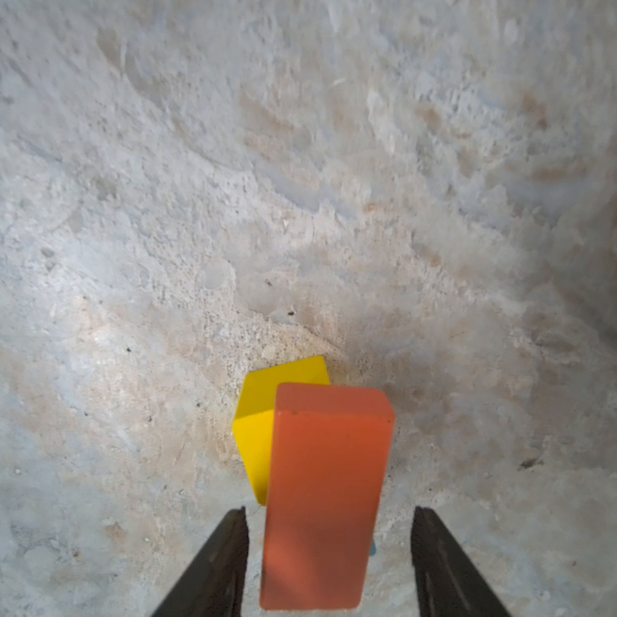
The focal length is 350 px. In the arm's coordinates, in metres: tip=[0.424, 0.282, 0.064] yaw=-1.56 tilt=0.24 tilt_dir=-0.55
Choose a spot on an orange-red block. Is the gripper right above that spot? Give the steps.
Orange-red block: pixel (332, 422)
Going straight down, the gripper lands at: (322, 532)
Gap right in the image ≈ 0.001 m
Gap up in the image ≈ 0.033 m
Image right, in the arm's axes = (cos(yaw), sin(yaw)) = (cos(-1.56), sin(-1.56)) = (0.011, -1.000)
Image up, in the arm's axes = (-sin(yaw), cos(yaw)) = (1.000, 0.011)
Move = gap right · image right + gap up · image up = 0.001 · (0.011, -1.000) + 0.033 · (1.000, 0.011) = (0.033, -0.001) m
Goal = tip + move = (0.424, 0.282) + (0.033, -0.001) = (0.457, 0.281) m
Length of the move = √(0.033² + (-0.001)²) = 0.033 m
Lined up (within 0.02 m)? 0.033 ≥ 0.02, so no
